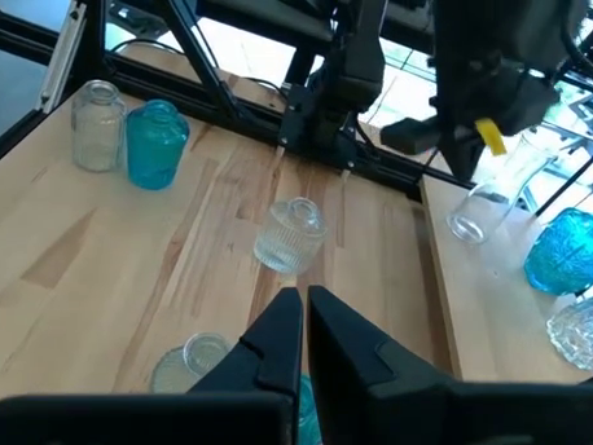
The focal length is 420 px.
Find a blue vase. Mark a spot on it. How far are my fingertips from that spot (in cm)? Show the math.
Where the fingertips would meet: pixel (304, 305), depth ≈ 10.9 cm
Blue vase: pixel (156, 123), depth ≈ 45.5 cm
Ahead = object depth − fingertip depth = 45.5 − 10.9 = 34.6 cm
Right of the fingertips ≈ -12.8 cm
Down from the fingertips ≈ -13.9 cm
Straight-line distance = √(ahead² + right² + down²) = √(34.6² + (-12.8)² + (-13.9)²) = 39.4 cm
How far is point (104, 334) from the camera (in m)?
0.369
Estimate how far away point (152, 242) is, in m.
0.455
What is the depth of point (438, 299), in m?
0.526
